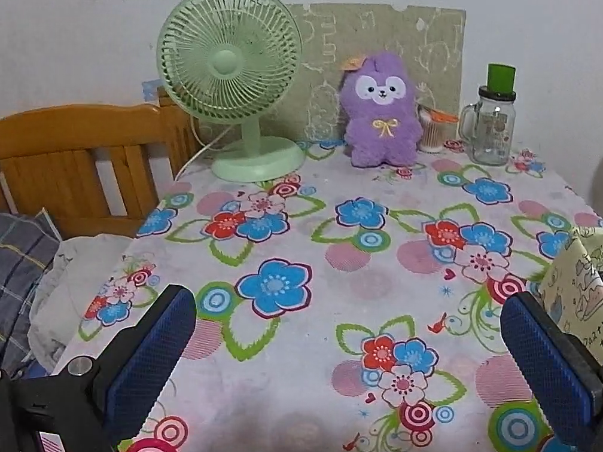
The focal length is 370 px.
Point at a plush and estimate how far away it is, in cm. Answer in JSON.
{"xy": [381, 118], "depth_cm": 64.8}
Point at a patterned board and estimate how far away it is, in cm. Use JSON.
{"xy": [389, 54], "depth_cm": 70.9}
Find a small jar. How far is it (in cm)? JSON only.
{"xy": [431, 133], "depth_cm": 71.3}
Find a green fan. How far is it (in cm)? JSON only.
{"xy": [232, 76], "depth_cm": 49.4}
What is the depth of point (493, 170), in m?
0.66
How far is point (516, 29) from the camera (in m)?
0.69
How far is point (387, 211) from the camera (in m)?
0.53
